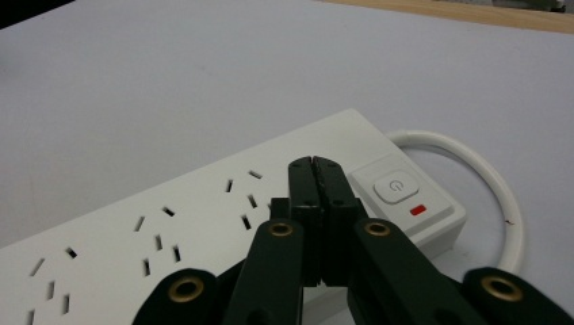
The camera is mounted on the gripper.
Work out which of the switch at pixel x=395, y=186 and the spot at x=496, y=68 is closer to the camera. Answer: The switch at pixel x=395, y=186.
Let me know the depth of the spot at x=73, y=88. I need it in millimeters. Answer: 277 mm.
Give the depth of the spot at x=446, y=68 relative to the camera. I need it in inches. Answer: 8.9 in.
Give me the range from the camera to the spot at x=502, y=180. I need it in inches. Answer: 5.7 in.
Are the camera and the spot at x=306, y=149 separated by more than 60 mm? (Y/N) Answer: Y.
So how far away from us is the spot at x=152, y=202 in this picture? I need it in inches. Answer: 5.5 in.
